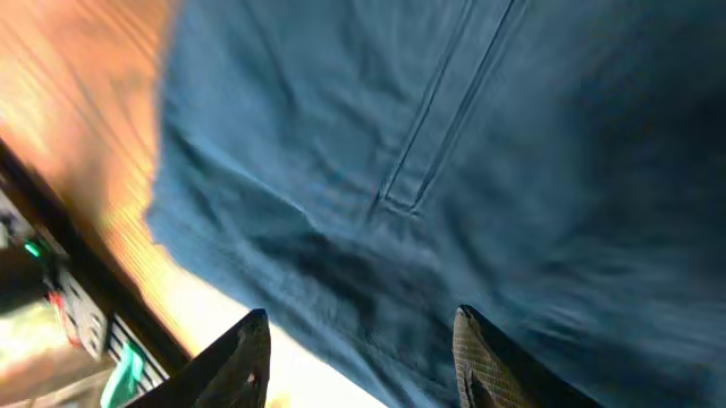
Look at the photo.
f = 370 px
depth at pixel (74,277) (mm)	327
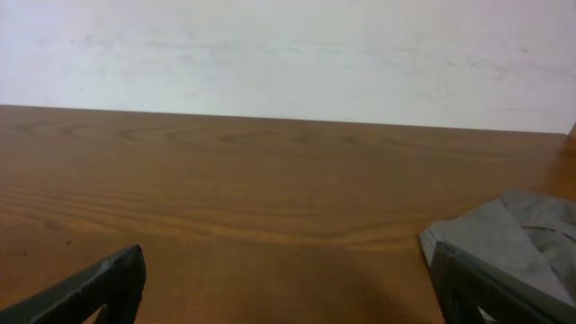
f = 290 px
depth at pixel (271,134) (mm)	549
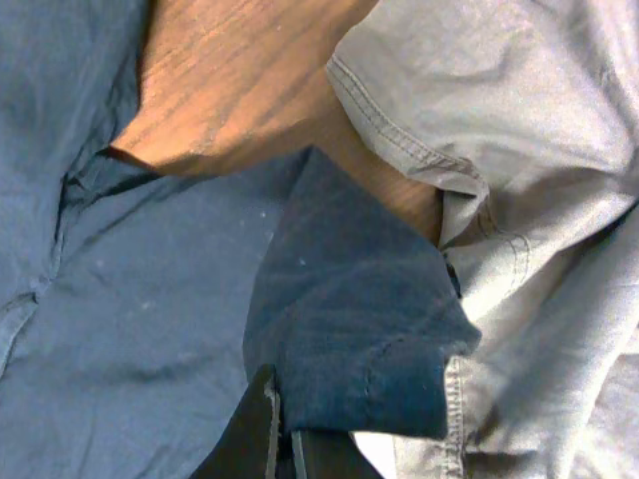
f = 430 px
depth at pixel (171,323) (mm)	275
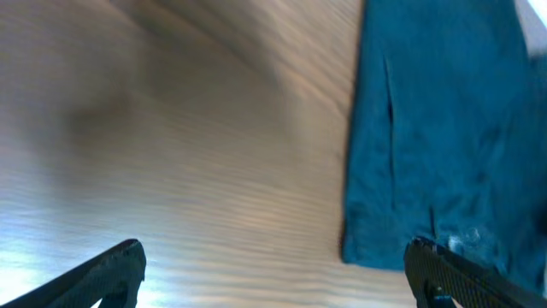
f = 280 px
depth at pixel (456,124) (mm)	367
